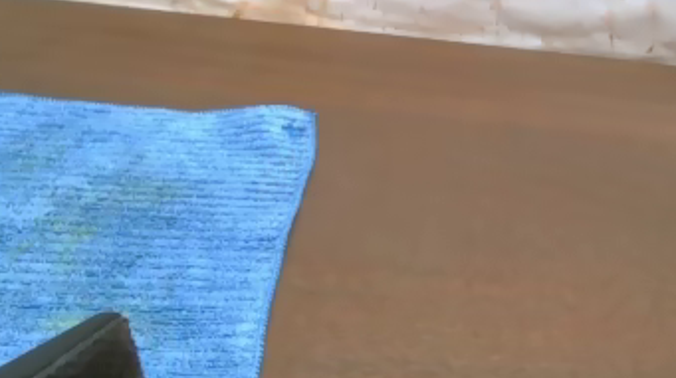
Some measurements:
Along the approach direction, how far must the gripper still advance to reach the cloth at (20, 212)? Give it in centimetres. 20.4 centimetres
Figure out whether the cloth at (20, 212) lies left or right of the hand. left
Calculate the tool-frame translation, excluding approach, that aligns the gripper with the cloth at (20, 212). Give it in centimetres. left by 24.0 centimetres; down by 13.0 centimetres
